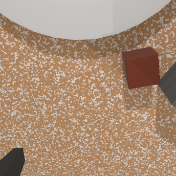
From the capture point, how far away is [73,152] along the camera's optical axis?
0.255m

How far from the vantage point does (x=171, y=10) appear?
17.4 cm

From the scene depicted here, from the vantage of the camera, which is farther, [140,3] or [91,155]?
[91,155]

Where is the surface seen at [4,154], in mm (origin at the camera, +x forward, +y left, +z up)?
(265, 116, -92)

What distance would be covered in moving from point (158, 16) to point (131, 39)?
0.110 ft

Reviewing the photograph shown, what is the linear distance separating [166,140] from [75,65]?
0.152 meters

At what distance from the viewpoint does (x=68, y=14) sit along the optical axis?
171mm

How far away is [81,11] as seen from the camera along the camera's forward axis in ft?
0.558

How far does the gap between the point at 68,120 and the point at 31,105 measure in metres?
0.048

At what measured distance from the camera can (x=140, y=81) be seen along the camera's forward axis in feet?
0.570

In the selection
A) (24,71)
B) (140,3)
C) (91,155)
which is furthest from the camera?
(91,155)

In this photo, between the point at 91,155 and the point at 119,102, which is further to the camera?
the point at 91,155

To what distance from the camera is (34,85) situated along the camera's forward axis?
218mm

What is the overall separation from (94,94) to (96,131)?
0.053 m

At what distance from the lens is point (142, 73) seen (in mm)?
170

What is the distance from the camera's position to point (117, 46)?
19.2 centimetres

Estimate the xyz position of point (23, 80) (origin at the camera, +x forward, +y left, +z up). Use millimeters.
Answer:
(216, 73, 9)
